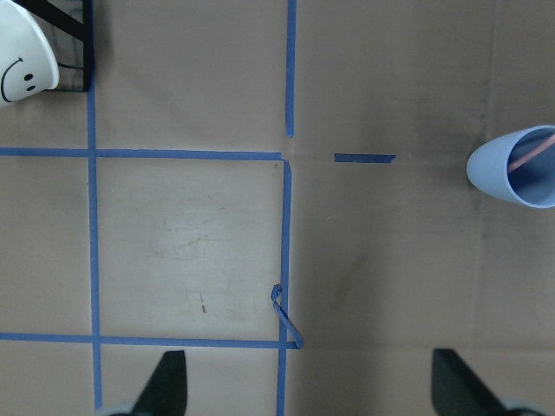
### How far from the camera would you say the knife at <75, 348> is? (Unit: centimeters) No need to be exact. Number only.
No knife in this image.

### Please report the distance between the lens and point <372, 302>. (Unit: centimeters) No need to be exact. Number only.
50

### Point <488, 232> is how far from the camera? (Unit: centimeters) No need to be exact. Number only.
49

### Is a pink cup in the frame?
Nope.

